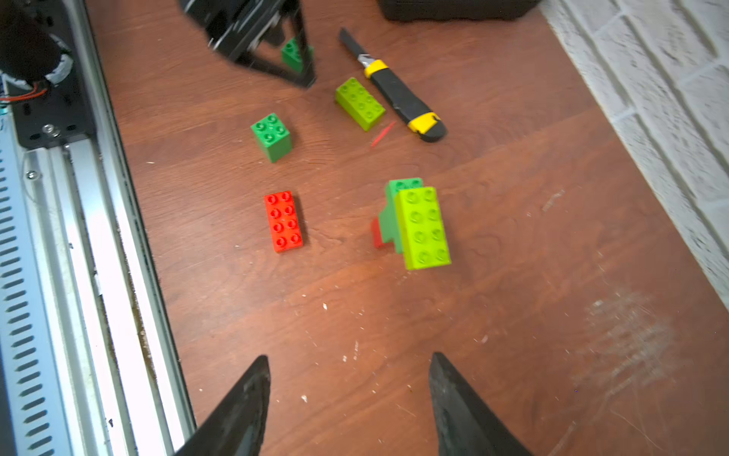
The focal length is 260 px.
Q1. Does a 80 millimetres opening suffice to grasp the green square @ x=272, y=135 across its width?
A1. Yes.

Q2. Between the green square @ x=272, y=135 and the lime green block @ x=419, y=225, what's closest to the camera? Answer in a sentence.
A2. Of the green square @ x=272, y=135 and the lime green block @ x=419, y=225, the lower depth value goes to the lime green block.

